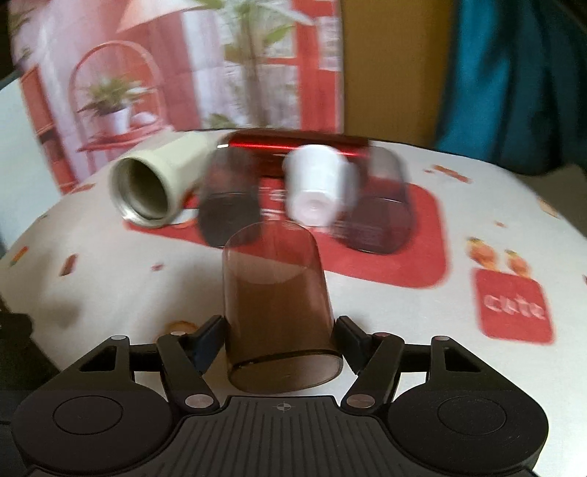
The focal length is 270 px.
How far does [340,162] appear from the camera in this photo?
258 mm

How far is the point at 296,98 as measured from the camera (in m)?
0.62

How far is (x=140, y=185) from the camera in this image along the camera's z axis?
11.48 inches

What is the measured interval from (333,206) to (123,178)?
23.6 centimetres

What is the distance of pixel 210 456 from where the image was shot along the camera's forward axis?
0.04 meters

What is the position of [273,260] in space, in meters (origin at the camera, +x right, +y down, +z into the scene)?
(-0.006, 0.002, 0.133)

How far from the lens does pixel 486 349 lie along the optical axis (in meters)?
0.15

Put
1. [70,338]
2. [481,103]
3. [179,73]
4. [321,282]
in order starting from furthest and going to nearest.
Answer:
[179,73], [481,103], [70,338], [321,282]

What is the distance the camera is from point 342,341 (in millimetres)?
112

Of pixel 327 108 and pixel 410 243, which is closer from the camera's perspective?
pixel 410 243

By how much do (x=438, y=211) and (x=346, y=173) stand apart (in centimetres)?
12.0

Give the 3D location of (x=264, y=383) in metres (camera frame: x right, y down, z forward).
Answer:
(-0.010, 0.058, 0.115)

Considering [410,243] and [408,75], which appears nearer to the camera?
[410,243]

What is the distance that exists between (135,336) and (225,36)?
696mm

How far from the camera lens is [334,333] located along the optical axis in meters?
0.12

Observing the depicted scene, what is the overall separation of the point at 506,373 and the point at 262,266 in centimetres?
18.8

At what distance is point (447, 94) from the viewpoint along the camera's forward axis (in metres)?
0.34

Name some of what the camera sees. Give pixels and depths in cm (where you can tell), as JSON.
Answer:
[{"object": "red bottle", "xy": [294, 142]}, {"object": "cream tumbler", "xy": [154, 187], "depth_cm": 30.4}, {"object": "translucent brown cup", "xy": [278, 312], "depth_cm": 11.5}, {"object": "small white cup", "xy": [315, 190], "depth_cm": 22.9}]
